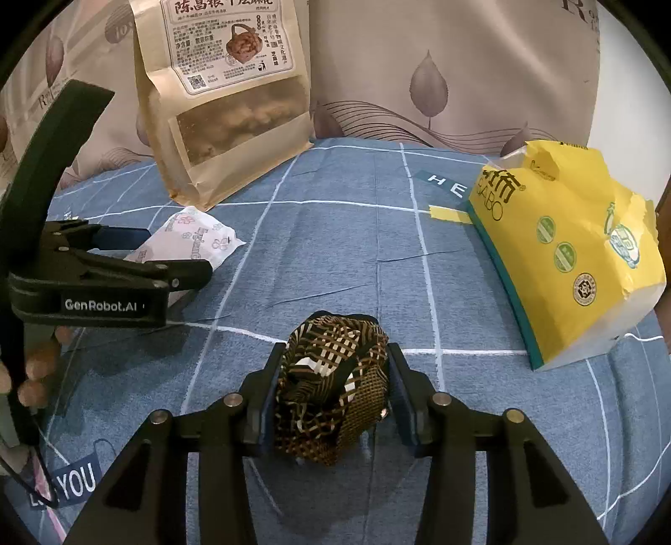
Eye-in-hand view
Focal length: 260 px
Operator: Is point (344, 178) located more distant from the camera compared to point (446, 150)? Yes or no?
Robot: no
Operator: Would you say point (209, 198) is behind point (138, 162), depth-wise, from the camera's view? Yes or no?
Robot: no
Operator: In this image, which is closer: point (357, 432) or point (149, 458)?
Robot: point (149, 458)
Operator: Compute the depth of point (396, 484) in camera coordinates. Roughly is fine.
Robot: 0.08m
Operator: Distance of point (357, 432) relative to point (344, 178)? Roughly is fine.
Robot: 0.21m
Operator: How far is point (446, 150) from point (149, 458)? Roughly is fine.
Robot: 0.39m
